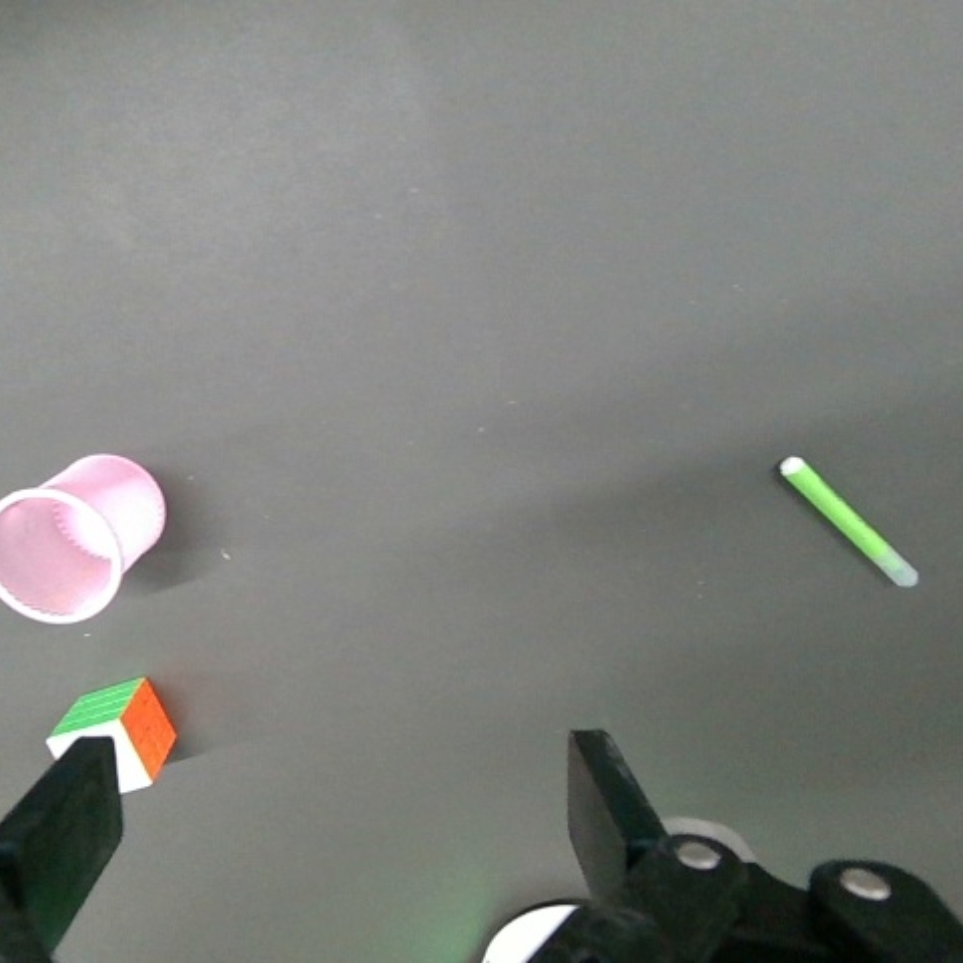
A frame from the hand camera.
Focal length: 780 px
Suppose the small colour cube near (123,713) is slid to the right in the camera's view while the gripper stays still. Relative to the gripper, is the small colour cube near (123,713) moving toward it or away from it?
A. toward it
B. away from it
A

From the camera's view, to which side is the pink cup displaced from the gripper, right or left?
A. right
B. left
B

Taking leftward in the camera view as positive, is the sideways position of the small colour cube near (123,713) minus that of the gripper negative or positive?
A. negative
B. positive
B

If something struck the pink cup on its left as seen in the photo, would the pink cup move toward the middle or the edge of the frame?
A. the middle
B. the edge
A

If the picture were mirrored top-to-bottom, would the pink cup then sit nearer the bottom edge than the small colour cube near (123,713)?
A. yes
B. no
A

